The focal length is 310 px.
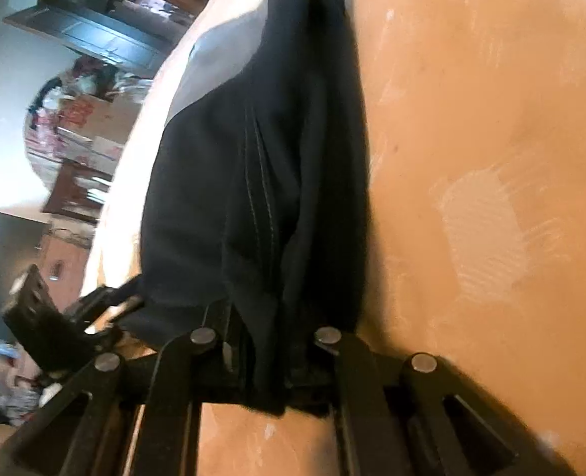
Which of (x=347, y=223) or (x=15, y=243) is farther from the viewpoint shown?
(x=15, y=243)

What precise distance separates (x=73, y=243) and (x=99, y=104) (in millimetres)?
1000

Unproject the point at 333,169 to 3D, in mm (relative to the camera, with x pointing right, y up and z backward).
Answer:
(15, 25, -113)

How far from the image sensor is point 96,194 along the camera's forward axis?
1.709 metres

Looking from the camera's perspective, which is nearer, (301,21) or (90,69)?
(301,21)

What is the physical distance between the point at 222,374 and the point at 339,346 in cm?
3.2

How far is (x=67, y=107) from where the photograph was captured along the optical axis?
58.64 inches

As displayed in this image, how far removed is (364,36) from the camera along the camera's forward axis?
0.123m

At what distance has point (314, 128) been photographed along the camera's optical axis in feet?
0.371

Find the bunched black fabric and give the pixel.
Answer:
(250, 183)

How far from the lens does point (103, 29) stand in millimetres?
1918

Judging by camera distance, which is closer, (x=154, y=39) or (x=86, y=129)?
(x=86, y=129)

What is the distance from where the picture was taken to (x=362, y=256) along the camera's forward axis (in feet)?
0.343

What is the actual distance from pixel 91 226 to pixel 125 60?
1361mm

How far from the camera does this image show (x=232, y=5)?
1.425 feet

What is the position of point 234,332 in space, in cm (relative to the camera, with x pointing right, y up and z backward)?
(-1.7, -2.8, -8.8)

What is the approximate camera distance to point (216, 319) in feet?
0.310

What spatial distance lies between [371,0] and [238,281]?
15.2cm
